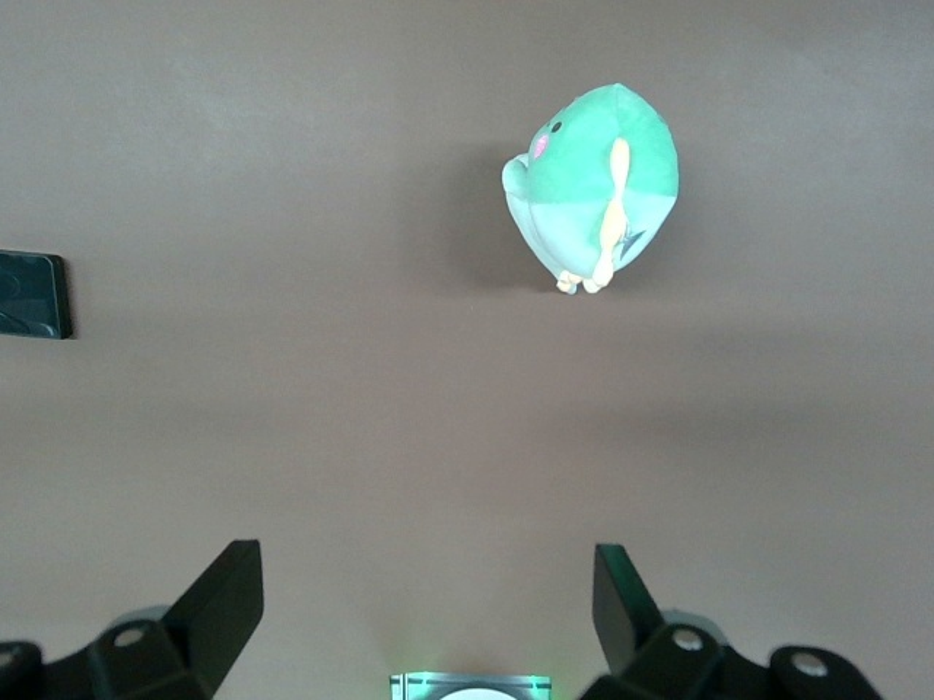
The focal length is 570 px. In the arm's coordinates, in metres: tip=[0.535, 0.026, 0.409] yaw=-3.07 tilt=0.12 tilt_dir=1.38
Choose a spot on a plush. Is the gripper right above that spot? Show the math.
Plush: pixel (591, 193)
Going straight down, the gripper lands at: (468, 315)
Offset right in the picture ≈ 0.084 m
Offset up in the picture ≈ 0.109 m
Picture right, in the arm's axes = (cos(yaw), sin(yaw)) = (cos(-3.07), sin(-3.07)) = (-0.997, -0.072)
Picture up, in the arm's axes = (-sin(yaw), cos(yaw)) = (0.072, -0.997)
Move = offset right × picture right + offset up × picture up = 0.084 × (-0.997, -0.072) + 0.109 × (0.072, -0.997) = (-0.076, -0.115) m
Goal = tip + move = (0.535, 0.026) + (-0.076, -0.115) = (0.459, -0.089) m
Distance to move = √((-0.076)² + (-0.115)²) = 0.138 m
Lined up (within 0.02 m)? 0.138 ≥ 0.02, so no
